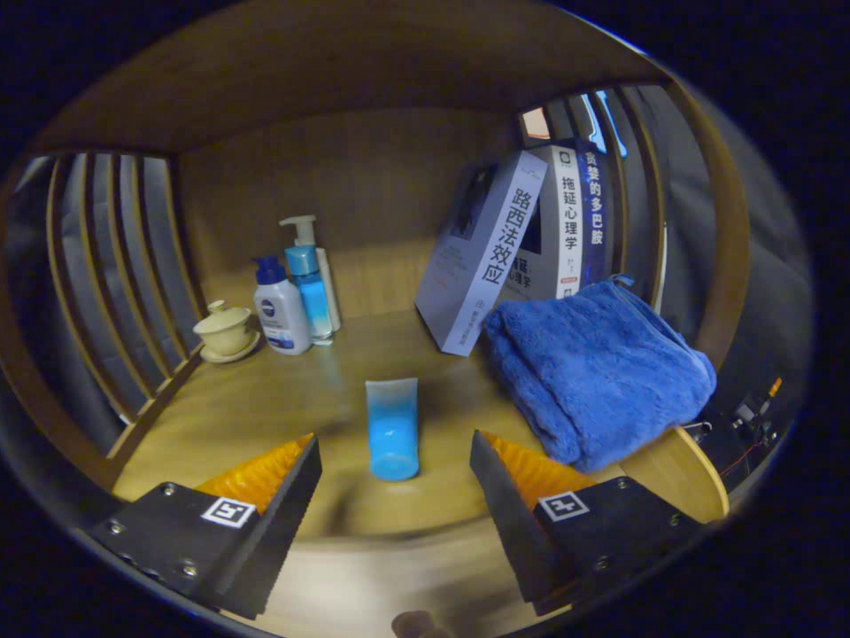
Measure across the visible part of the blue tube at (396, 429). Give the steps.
True span: about 3.4 cm
Edge pixels: (367, 430), (418, 429)
Span in pixels = sqrt((418 - 367)^2 + (430 - 429)^2) = 51 px
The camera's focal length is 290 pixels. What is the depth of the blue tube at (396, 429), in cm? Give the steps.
Depth = focal length * true span / span in pixels = 290 * 3.4 / 51 = 19.3 cm
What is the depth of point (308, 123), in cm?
28.7
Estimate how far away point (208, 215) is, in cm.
32.4
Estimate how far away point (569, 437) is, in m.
0.142
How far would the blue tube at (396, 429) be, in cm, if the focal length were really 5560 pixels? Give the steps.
Depth = focal length * true span / span in pixels = 5560 * 3.4 / 51 = 370.7 cm
